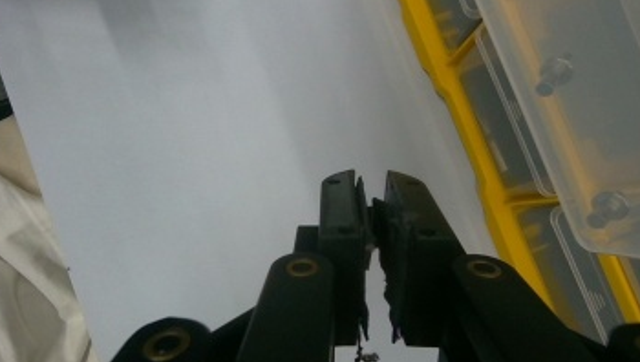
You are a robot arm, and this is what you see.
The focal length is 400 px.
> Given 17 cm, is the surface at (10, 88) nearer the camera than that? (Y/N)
N
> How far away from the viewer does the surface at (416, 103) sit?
34.1 cm
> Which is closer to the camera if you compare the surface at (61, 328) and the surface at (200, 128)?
the surface at (200, 128)
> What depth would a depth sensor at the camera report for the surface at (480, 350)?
5.8 cm
